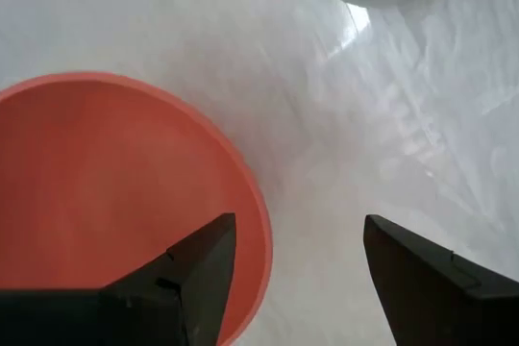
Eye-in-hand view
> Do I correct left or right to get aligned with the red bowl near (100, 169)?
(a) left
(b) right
(a)
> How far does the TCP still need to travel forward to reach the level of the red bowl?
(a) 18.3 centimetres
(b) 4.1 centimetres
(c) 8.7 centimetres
(c)
